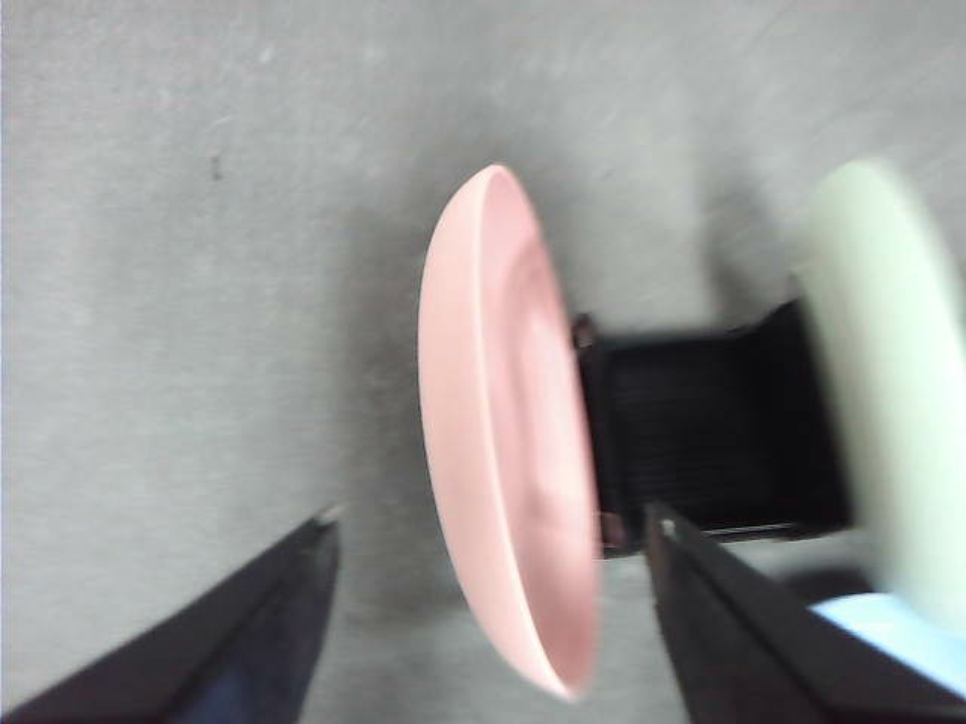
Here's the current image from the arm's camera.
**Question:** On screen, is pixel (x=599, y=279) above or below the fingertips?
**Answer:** Above.

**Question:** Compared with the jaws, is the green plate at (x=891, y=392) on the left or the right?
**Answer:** Right.

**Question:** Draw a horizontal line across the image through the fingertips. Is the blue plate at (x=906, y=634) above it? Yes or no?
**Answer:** No.

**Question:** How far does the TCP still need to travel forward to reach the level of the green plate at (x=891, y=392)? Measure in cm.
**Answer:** 8.9 cm.

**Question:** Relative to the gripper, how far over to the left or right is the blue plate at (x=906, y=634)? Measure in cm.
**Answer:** Right: 20.9 cm.

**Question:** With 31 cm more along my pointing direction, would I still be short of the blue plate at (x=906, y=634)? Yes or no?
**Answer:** No.

